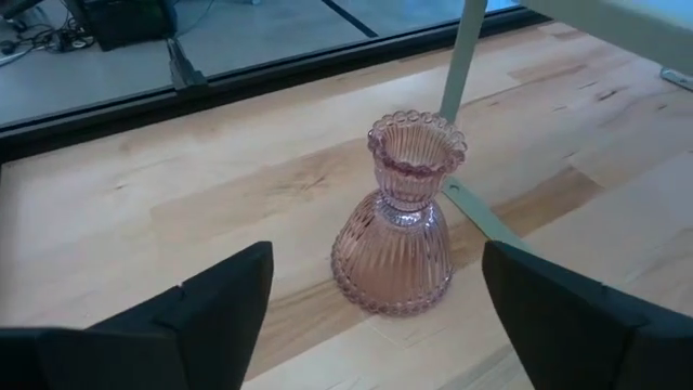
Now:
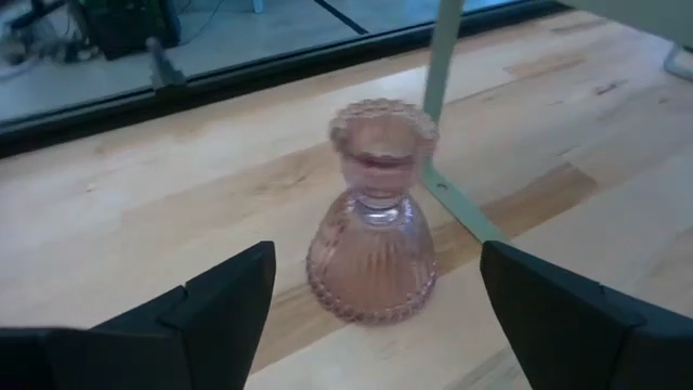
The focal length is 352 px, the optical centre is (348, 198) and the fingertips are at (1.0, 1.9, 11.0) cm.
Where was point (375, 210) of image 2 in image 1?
[401, 212]
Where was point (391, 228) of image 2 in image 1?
[414, 228]
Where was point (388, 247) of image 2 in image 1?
[411, 246]
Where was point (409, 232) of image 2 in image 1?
[431, 233]
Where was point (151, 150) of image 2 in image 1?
[174, 148]
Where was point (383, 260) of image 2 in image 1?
[406, 257]
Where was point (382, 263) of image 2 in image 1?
[405, 260]
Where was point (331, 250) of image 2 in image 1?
[359, 248]
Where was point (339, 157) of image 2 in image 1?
[376, 165]
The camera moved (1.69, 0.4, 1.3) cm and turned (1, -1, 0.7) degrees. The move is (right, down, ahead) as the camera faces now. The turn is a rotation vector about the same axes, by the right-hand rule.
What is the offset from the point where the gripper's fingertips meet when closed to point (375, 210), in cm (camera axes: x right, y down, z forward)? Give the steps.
In image 1: (401, 212)
Lens distortion: small
Corrected for the turn = (401, 212) rotated by (-1, 1, -0.7) degrees = (408, 218)
Disparity in x = 408 - 375 = 33 px
Pixels from centre = 408 - 348 = 60 px
Depth = (focal length * move right - pixels from centre * move ahead) / disparity = (352 * 1.69 - 60 * 1.3) / 33 = (594.88 - 78) / 33 = 516.88 / 33 = 15.7 cm
Right of the camera = (x - centre x) * depth / focal length = (375 - 348) * 15.7 / 352 = 1.2 cm
Down from the camera = (y - centre y) * depth / focal length = (210 - 198) * 15.7 / 352 = 0.5 cm
From the fingertips = (right, down, depth) - fingertips = (1.2, 0.5, 15.7) - (1.0, 1.9, 11.0) = (0.2, -1.4, 4.7) cm
Would the fingertips close on that exact spot? no
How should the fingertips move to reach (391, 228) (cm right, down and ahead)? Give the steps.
In image 1: (414, 228)
Lens distortion: small
Corrected for the turn = (414, 228) rotated by (-1, 1, -0.7) degrees = (421, 233)
Disparity in x = 421 - 391 = 30 px
Pixels from centre = 421 - 348 = 73 px
Depth = (focal length * move right - pixels from centre * move ahead) / disparity = (352 * 1.69 - 73 * 1.3) / 30 = (594.88 - 94.9) / 30 = 499.98 / 30 = 16.7 cm
Right of the camera = (x - centre x) * depth / focal length = (391 - 348) * 16.7 / 352 = 2.0 cm
Down from the camera = (y - centre y) * depth / focal length = (228 - 198) * 16.7 / 352 = 1.4 cm
From the fingertips = (right, down, depth) - fingertips = (2.0, 1.4, 16.7) - (1.0, 1.9, 11.0) = (1.0, -0.5, 5.7) cm
Would the fingertips close on that exact spot? no
